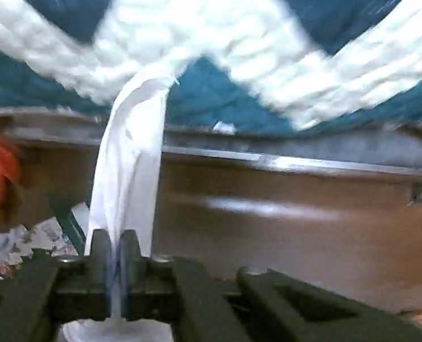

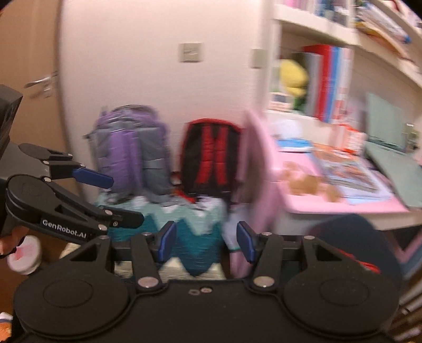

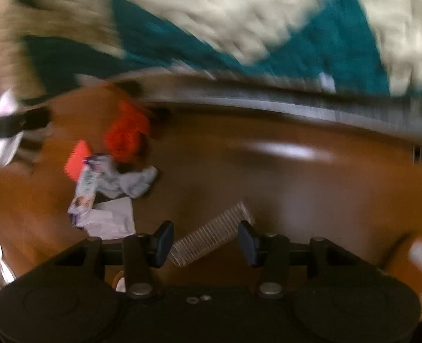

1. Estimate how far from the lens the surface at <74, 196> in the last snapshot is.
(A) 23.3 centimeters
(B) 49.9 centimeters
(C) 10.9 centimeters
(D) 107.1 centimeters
B
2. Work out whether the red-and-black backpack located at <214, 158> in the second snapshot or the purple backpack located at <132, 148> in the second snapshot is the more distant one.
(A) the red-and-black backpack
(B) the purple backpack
A
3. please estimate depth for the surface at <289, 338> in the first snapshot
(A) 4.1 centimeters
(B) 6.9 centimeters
B
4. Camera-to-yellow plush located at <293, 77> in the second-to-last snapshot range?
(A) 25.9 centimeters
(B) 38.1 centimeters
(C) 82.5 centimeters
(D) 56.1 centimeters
D
